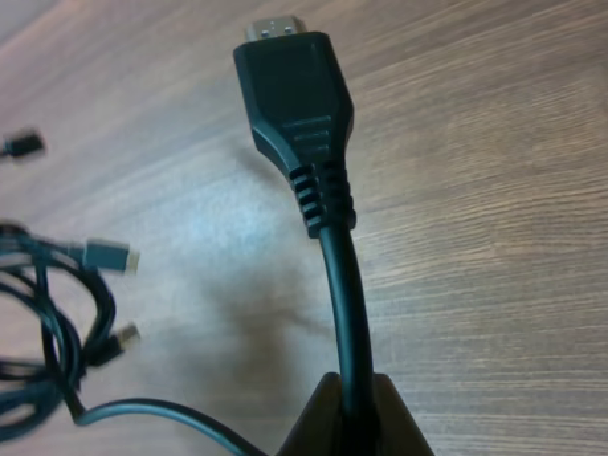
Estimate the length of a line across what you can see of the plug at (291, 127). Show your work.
True size ≈ 2.3 cm
Edge pixels: (253, 137), (353, 112)
Size in the image = √((353 − 253)² + (137 − 112)²) = 103 px
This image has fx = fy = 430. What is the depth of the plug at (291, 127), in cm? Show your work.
Distance = focal length × true size / size in the image = 430 × 2.3 / 103 = 9.6 cm
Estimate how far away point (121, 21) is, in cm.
43.1
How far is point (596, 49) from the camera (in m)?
0.246
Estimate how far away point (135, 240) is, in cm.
39.7
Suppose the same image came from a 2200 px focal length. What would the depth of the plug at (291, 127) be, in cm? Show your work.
Distance = focal length × true size / size in the image = 2200 × 2.3 / 103 = 49.1 cm
